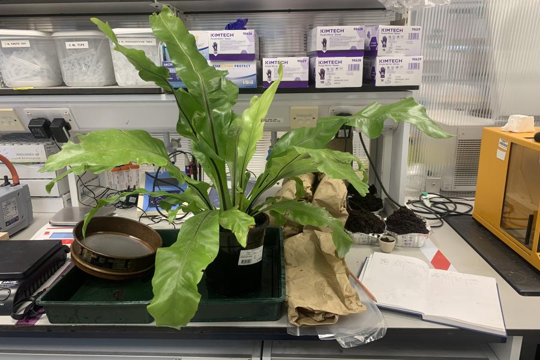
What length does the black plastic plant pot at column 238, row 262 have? 18.5 cm, roughly.
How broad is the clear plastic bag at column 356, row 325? Maybe 16.1 cm.
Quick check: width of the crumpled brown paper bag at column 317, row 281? 12.8 cm or so.
